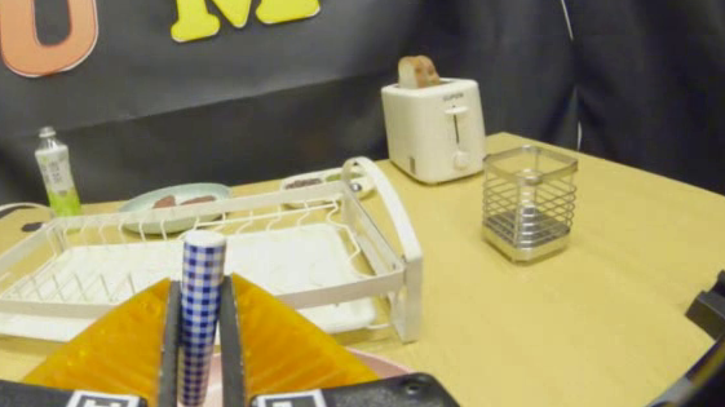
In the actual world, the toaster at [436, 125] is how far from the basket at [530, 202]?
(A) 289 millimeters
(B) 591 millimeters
(A) 289 millimeters
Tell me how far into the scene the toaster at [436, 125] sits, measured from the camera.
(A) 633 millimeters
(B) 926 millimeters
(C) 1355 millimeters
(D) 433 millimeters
(A) 633 millimeters
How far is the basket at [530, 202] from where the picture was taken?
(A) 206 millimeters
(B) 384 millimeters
(B) 384 millimeters
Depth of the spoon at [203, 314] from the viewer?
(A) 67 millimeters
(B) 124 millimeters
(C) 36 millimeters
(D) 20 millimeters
(B) 124 millimeters
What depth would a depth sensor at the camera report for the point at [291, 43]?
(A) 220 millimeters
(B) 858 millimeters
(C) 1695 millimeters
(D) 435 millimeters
(B) 858 millimeters
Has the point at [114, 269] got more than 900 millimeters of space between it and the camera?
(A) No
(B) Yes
(A) No
